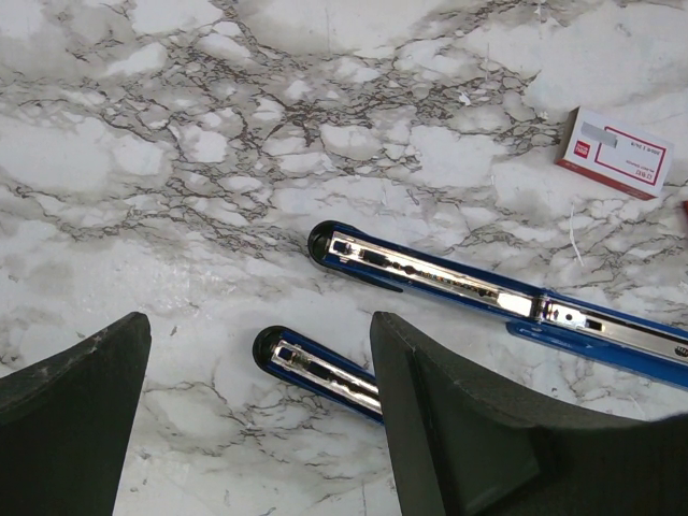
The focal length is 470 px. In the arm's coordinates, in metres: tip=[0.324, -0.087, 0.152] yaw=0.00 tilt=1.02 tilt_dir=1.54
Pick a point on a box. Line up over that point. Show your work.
Box: pixel (617, 155)
Spot straight below the gripper: (258, 327)
Gap right in the picture ≈ 0.232 m
Gap up in the picture ≈ 0.110 m
Picture right, in the arm's axes = (cos(yaw), sin(yaw)) = (cos(0.00), sin(0.00)) = (1.000, 0.000)
Picture up, in the arm's axes = (-sin(yaw), cos(yaw)) = (0.000, 1.000)
Move = gap right × picture right + gap up × picture up = 0.232 × (1.000, 0.000) + 0.110 × (0.000, 1.000) = (0.232, 0.110) m
Target = tip + move = (0.324, -0.087) + (0.232, 0.110) = (0.556, 0.023) m
Length of the move = √(0.232² + 0.110²) = 0.257 m
Lined up before moving (within 0.02 m)? 0.257 ≥ 0.02, so no
